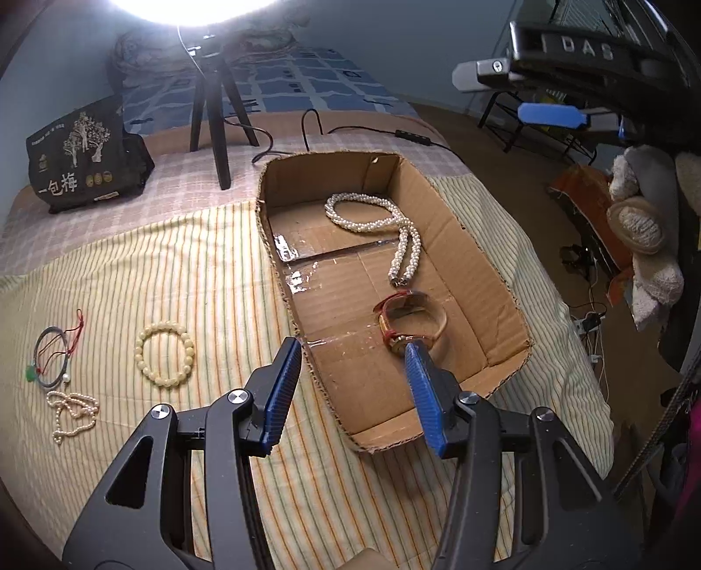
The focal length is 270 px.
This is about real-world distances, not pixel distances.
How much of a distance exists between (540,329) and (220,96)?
48.8cm

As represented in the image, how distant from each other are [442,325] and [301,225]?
0.560ft

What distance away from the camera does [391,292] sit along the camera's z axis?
0.256 meters

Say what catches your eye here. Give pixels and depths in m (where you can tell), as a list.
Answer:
- yellow bead bracelet (164, 354)
- small pearl strand (72, 412)
- pearl necklace (386, 223)
- striped cloth (197, 262): 0.236 m
- watch (412, 322): 0.239 m
- cardboard box (454, 254): 0.259 m

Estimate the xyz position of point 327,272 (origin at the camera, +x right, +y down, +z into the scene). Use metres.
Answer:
(-0.023, -0.005, 0.254)

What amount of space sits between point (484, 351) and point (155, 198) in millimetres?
424

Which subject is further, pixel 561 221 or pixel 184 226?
pixel 561 221

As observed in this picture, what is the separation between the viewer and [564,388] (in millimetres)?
226

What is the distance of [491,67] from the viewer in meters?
0.095

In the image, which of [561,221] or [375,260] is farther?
[561,221]

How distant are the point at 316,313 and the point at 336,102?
0.550m

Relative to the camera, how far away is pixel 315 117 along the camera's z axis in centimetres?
44.8

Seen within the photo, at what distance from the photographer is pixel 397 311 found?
24.2 centimetres

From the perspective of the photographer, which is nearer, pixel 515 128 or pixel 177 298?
pixel 177 298

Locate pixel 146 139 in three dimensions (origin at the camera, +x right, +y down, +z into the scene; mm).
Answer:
(-381, -256, 348)

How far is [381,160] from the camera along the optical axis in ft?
0.963

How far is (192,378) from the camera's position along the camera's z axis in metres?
0.180

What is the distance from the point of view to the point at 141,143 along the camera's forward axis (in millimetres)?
252
